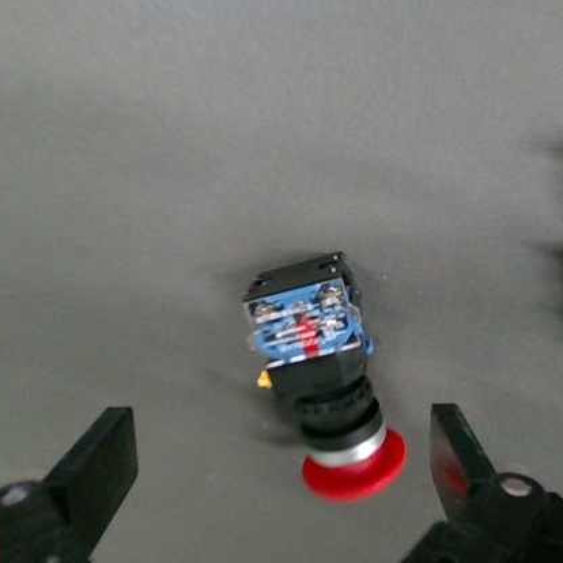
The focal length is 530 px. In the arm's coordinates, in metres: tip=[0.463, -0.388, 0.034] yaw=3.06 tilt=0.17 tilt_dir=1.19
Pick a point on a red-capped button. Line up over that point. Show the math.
Red-capped button: pixel (317, 366)
Spot straight below the gripper: (289, 419)
Error right in the picture ≈ 0.010 m
Error up in the picture ≈ 0.022 m
Picture right, in the arm's axes = (cos(yaw), sin(yaw)) = (cos(3.06), sin(3.06)) = (-0.997, 0.082)
Picture up, in the arm's axes = (-sin(yaw), cos(yaw)) = (-0.082, -0.997)
Move = error right × picture right + error up × picture up = 0.010 × (-0.997, 0.082) + 0.022 × (-0.082, -0.997) = (-0.012, -0.021) m
Goal = tip + move = (0.463, -0.388) + (-0.012, -0.021) = (0.451, -0.409) m
Length of the move = √((-0.012)² + (-0.021)²) = 0.024 m
Already lined up (within 0.02 m)? 0.024 ≥ 0.02, so no
